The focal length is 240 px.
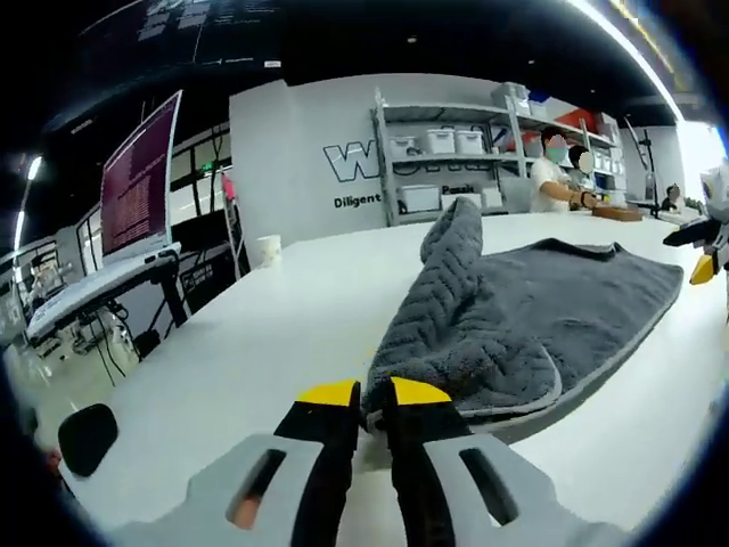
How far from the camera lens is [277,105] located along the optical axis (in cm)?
221.9

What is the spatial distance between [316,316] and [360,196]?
2532 mm

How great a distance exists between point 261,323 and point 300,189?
8.273 ft

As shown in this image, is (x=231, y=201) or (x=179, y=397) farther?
(x=231, y=201)

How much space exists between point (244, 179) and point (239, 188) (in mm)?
116

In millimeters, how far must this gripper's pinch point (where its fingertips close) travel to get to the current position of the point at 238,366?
160

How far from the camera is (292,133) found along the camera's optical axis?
2.359 m

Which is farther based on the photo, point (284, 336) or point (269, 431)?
point (284, 336)

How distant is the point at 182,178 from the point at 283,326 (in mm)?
3938

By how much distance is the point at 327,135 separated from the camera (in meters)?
2.449

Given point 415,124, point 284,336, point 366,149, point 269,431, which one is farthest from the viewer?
point 366,149

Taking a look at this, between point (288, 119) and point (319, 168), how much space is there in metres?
0.751

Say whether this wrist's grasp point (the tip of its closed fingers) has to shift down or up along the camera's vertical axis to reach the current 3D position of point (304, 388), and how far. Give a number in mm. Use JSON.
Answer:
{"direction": "down", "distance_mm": 46}

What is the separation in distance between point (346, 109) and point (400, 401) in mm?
3073

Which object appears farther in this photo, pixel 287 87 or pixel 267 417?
pixel 287 87

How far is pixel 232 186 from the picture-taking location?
7.261 ft

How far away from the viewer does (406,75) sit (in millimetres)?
2208

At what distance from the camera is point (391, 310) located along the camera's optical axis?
0.337 meters

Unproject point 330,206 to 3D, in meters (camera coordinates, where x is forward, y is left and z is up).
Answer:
(2.657, 0.436, 0.754)

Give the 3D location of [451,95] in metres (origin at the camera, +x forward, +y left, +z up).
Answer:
(2.340, -1.054, 2.275)

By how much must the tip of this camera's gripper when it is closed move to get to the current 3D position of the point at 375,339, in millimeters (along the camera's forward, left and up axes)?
(137, -9, -22)

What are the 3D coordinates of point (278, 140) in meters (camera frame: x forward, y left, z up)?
(2.342, 1.044, 1.523)

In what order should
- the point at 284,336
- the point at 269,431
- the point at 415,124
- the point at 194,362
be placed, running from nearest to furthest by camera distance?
the point at 269,431, the point at 194,362, the point at 284,336, the point at 415,124

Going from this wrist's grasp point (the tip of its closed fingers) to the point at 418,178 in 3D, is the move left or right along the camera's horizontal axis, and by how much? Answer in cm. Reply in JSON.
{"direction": "right", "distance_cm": 46.3}

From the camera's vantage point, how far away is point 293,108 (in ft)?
7.477

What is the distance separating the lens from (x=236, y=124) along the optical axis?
7.026 ft

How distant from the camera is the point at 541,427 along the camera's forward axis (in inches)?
4.00
